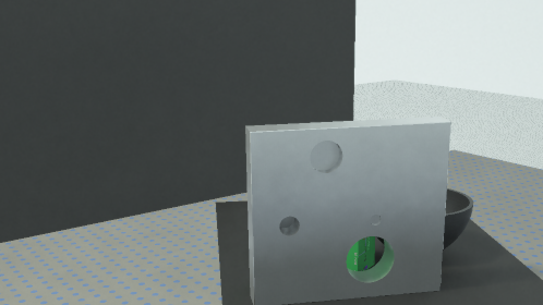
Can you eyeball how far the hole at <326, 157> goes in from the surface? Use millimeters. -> ~8mm
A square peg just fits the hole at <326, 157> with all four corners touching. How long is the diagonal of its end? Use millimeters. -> ~23mm
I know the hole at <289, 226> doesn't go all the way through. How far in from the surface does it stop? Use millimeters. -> ~18mm
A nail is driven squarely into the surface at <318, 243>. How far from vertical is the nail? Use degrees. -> ~90 deg
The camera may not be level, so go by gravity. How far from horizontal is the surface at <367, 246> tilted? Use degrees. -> ~90 deg
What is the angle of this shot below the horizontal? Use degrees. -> ~13 deg
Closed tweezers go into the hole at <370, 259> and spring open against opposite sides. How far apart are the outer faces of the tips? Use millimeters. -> ~37mm
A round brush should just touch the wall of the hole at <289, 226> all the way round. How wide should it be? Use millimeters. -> ~15mm
